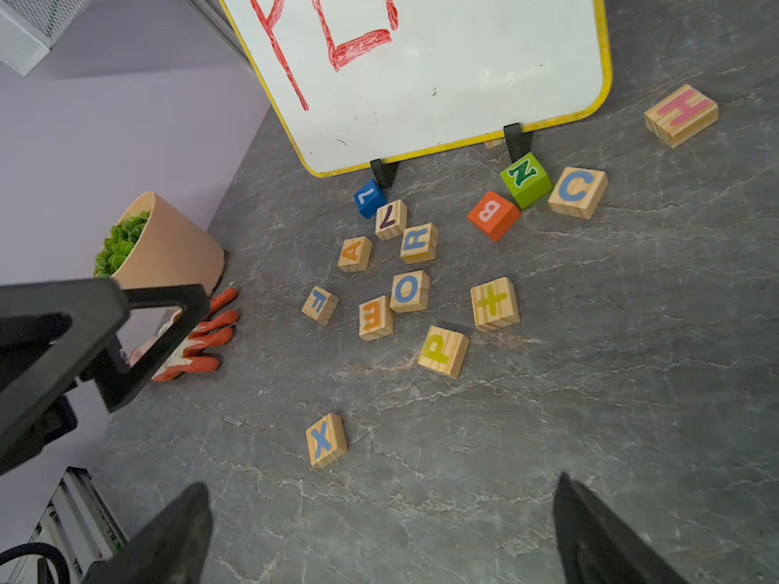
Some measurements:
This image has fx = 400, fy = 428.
- If the gripper moves left in the camera's view, relative to the block at (x=685, y=111) is it heading away from it or toward it? Format: JSON
- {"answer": "away from it"}
- Which way, right or left in the image, would the solid blue cube at (x=368, y=197) be shoved if the block at (x=685, y=111) were pushed straight into it? Format: JSON
- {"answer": "left"}
- Would a camera move just long enough to touch the solid blue cube at (x=368, y=197) be too short to touch the block at (x=685, y=111)? Format: JSON
- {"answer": "no"}
